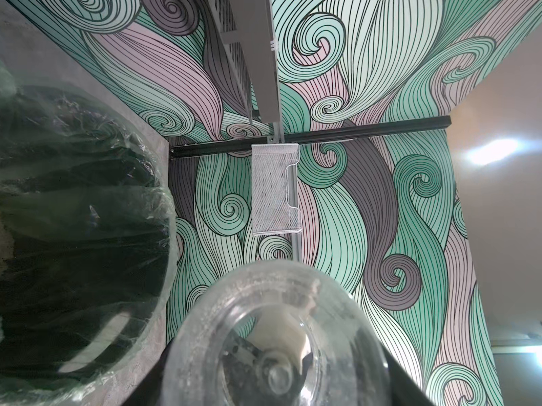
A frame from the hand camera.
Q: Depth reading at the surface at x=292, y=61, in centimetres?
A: It's roughly 51.3 cm from the lens.
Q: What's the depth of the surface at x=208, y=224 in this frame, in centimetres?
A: 79.2 cm or so.
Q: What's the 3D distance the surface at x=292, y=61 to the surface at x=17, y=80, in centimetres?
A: Somewhere around 48.7 cm.
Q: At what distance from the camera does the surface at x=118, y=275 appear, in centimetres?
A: About 25.2 cm from the camera.
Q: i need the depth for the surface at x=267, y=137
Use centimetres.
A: Estimated at 80.9 cm.
